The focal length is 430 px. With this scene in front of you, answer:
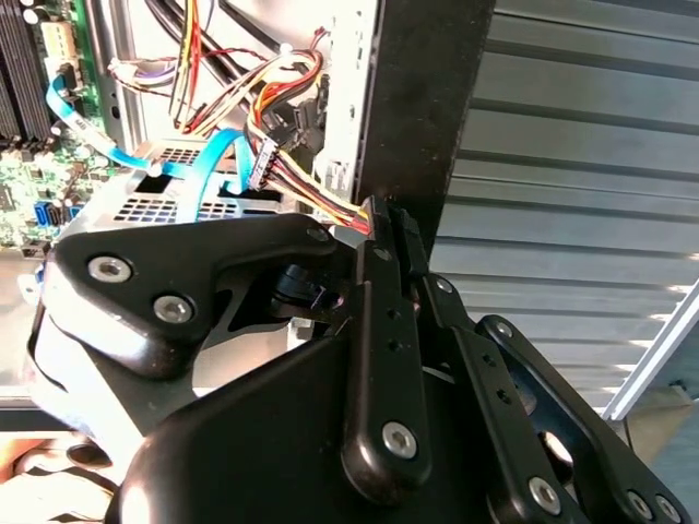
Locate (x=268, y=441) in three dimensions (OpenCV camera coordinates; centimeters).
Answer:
(-1.2, 2.7, 6.3)

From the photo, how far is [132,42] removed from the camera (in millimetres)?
276

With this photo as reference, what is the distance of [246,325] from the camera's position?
0.346 ft

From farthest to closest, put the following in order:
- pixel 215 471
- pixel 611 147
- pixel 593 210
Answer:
pixel 593 210 → pixel 611 147 → pixel 215 471

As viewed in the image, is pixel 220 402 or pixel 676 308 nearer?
pixel 220 402

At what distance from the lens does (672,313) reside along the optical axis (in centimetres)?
47.2

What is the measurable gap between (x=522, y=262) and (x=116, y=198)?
1.141 ft

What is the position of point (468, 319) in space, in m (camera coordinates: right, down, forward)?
(0.033, 0.017, 0.120)

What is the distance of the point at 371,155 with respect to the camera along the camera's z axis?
157 mm

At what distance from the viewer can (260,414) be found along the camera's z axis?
0.218 feet

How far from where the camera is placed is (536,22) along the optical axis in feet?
0.976

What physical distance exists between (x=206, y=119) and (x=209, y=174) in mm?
93

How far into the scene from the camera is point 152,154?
28.1 centimetres

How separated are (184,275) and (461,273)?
36.3 cm

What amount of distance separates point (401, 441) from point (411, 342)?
0.026 metres

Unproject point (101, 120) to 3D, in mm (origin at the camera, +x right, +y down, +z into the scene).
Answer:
(-167, -94, 290)

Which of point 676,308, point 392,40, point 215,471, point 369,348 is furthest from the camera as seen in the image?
point 676,308

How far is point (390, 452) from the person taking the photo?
63mm

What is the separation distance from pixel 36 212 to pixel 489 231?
14.38 inches

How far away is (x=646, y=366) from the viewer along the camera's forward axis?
508 millimetres

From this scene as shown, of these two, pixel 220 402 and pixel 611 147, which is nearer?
pixel 220 402

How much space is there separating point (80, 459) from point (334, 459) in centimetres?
50.3
